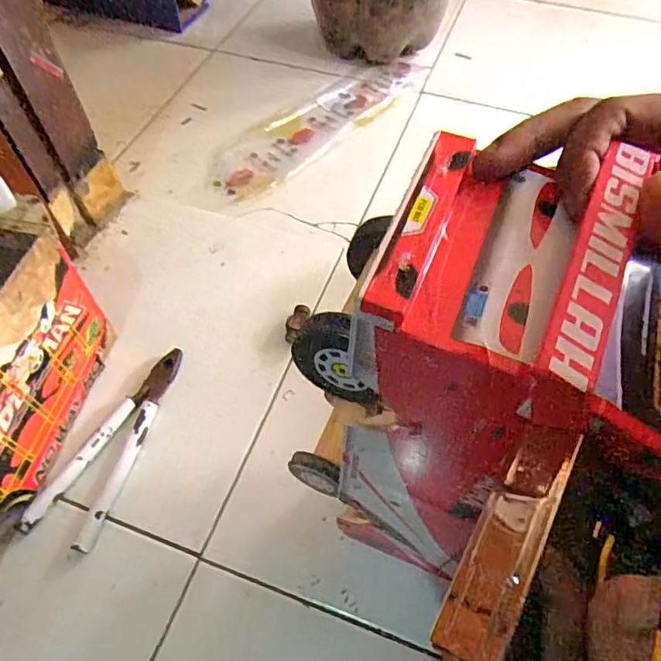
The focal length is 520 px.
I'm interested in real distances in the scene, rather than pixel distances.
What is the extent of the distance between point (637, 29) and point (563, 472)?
1.200m

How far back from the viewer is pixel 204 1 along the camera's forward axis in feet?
3.290

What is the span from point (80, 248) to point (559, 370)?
2.141 feet

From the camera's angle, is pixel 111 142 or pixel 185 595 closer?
pixel 185 595

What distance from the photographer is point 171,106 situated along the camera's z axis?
0.854m

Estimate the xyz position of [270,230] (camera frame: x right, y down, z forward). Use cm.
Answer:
(-8.0, -13.4, 69.9)

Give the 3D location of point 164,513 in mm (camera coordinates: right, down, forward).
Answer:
(-157, 174, 498)

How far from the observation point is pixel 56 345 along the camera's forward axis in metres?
0.500

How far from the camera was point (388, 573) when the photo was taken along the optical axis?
1.531 ft

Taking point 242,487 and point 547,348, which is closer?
point 547,348

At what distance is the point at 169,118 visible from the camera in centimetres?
83.8

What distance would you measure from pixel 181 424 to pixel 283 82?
0.629 m

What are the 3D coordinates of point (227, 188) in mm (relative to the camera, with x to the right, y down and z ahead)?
(-147, -204, 753)

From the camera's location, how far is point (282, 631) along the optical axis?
0.448 meters

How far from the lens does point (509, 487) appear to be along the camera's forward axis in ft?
0.578

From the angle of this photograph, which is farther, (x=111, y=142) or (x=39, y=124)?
(x=111, y=142)

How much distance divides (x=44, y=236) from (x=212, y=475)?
269mm

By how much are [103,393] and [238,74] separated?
2.012 feet

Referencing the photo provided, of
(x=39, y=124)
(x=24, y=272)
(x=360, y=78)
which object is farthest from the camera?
(x=360, y=78)

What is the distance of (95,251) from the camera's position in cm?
66.9

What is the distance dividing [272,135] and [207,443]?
501mm

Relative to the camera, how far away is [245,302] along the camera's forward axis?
631mm

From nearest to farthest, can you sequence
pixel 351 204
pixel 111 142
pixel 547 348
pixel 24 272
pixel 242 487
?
pixel 547 348
pixel 24 272
pixel 242 487
pixel 351 204
pixel 111 142
